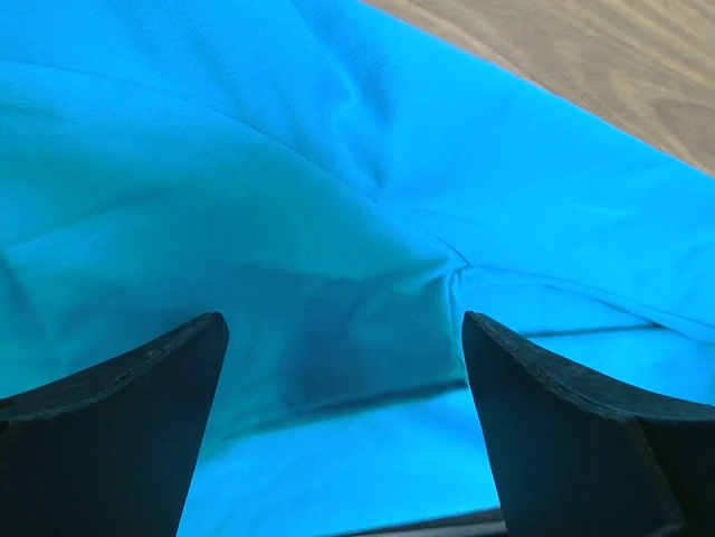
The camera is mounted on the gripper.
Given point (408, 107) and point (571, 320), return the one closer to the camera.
point (408, 107)

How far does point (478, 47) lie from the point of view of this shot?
17.6 centimeters

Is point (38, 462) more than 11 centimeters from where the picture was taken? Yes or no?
no

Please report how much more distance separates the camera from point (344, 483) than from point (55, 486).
14.4 centimeters

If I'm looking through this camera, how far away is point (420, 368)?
20.9 centimeters

